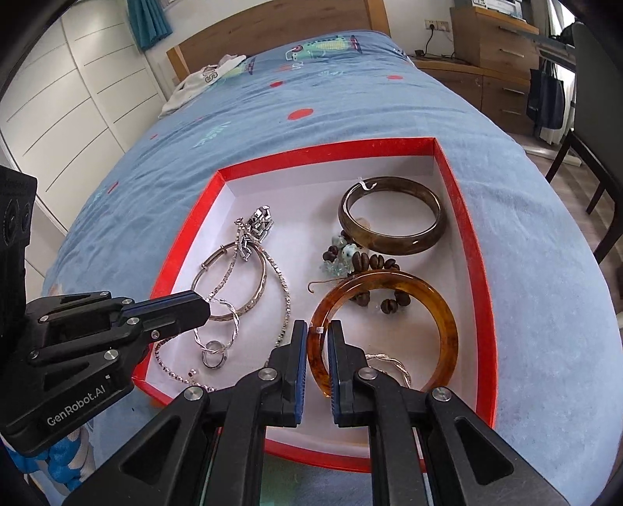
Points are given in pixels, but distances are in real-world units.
### How far is it from the point at (340,95) over to the point at (295,350)? Roughly is fine. Reply in plain English.
~457 mm

### From where this photo was taken, how far away is the point at (483,184)? Roughly is fine. Reply in plain English.
About 163 mm.

### What's the distance to the point at (391,368) from the camera position? Roughly is fine. Reply in plain English.
About 112 mm from the camera.

### Is the point at (403,302) nearer to the camera than the point at (295,350), or the other way round? Reply in plain English.
The point at (295,350) sits closer.

### How far into the scene is the point at (142,378), counting from the camera? Roughly is fine. Reply in plain English.
The camera is 121 mm from the point at (142,378).

### Which sits closer to the camera, the point at (345,377) or the point at (340,95), in this frame? Reply in plain English.
the point at (345,377)

### What is the distance between the point at (345,377) and the point at (142,378), measured point to point? Roughly is fine. Reply in plain English.
Best guess: 143 mm.

